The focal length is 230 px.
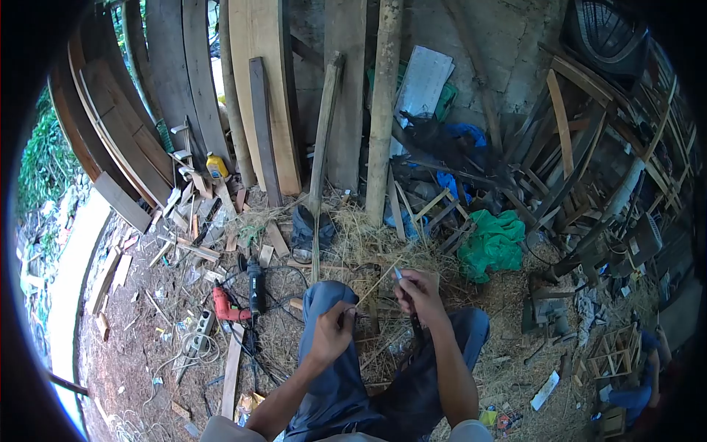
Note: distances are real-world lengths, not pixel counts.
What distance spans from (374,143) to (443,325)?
0.676 meters

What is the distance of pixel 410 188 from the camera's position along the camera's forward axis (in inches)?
46.87

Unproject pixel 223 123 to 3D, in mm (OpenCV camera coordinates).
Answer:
(-897, -672, 1163)

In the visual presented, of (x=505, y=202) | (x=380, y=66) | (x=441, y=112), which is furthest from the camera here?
(x=441, y=112)

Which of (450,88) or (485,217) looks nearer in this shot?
(485,217)

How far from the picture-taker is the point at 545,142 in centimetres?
100.8

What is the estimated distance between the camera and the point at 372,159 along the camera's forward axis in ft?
2.827

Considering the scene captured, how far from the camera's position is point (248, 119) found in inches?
32.66

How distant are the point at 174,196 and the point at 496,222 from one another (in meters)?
1.824

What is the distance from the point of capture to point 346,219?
3.304 ft

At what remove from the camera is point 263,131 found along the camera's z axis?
83.2 centimetres

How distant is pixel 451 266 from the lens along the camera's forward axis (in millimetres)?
926

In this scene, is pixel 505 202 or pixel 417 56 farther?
pixel 505 202

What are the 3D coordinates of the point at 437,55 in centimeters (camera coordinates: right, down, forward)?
(40.1, -90.9, 89.8)

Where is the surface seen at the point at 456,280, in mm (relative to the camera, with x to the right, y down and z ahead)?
(414, 233, 917)

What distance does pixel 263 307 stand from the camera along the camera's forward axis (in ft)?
2.804

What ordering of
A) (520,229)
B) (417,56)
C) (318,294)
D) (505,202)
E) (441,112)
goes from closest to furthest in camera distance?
1. (318,294)
2. (520,229)
3. (417,56)
4. (505,202)
5. (441,112)

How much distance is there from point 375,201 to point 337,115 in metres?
0.423

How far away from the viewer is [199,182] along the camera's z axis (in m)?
1.075

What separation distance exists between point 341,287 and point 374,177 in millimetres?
532

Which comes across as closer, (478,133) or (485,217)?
(485,217)

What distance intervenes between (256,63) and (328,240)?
32.80 inches

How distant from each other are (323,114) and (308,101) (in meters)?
0.552
